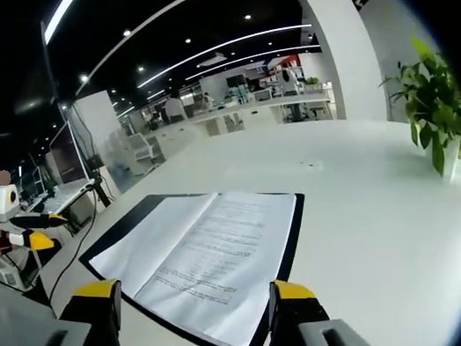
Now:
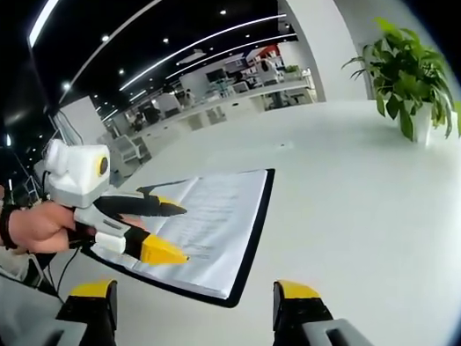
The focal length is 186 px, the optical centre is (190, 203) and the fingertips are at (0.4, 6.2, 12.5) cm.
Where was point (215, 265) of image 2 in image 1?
[234, 314]
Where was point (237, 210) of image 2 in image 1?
[262, 243]
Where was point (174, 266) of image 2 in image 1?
[185, 306]
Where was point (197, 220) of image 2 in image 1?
[214, 250]
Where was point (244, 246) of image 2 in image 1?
[269, 292]
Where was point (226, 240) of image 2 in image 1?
[248, 282]
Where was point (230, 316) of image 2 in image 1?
out of view
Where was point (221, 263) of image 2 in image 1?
[241, 313]
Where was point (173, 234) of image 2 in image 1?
[185, 263]
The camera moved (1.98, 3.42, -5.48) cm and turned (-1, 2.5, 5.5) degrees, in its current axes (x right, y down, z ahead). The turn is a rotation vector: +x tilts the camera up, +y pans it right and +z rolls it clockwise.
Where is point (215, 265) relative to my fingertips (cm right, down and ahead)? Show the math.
Same point in image 1: (234, 314)
Lens distortion: too large to triangulate
Depth by eye ≈ 23.5 cm
Right of the camera ≈ 3.3 cm
Down from the camera ≈ 8.1 cm
From the fingertips = (right, down, depth) − fingertips = (3.3, 8.1, 23.5) − (0.4, 6.2, 12.5) = (2.9, 1.9, 11.0) cm
If I closed now, would that point be between the fingertips? no
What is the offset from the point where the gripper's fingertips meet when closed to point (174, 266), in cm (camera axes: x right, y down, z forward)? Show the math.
Same point in image 1: (185, 306)
Lens distortion: too large to triangulate
Depth by eye ≈ 27.1 cm
Right of the camera ≈ -2.5 cm
Down from the camera ≈ 9.5 cm
From the fingertips = (right, down, depth) − fingertips = (-2.5, 9.5, 27.1) − (0.4, 6.2, 12.5) = (-2.9, 3.3, 14.6) cm
If I closed now, would that point be between the fingertips? no
